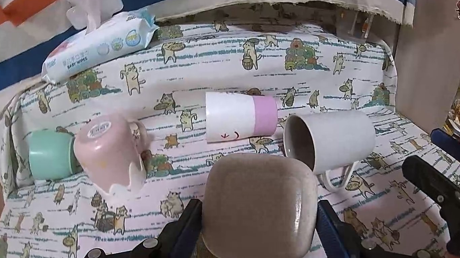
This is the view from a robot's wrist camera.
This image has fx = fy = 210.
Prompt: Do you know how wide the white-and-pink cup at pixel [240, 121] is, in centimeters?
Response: 6.6 centimeters

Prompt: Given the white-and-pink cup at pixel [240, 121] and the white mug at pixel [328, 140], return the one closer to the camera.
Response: The white mug

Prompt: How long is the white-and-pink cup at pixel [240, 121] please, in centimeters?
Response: 10.4 centimeters

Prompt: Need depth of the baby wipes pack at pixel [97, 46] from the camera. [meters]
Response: 0.208 meters

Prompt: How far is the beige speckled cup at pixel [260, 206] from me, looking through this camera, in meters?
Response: 0.096 meters

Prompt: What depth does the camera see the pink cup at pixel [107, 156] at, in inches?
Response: 7.3 inches

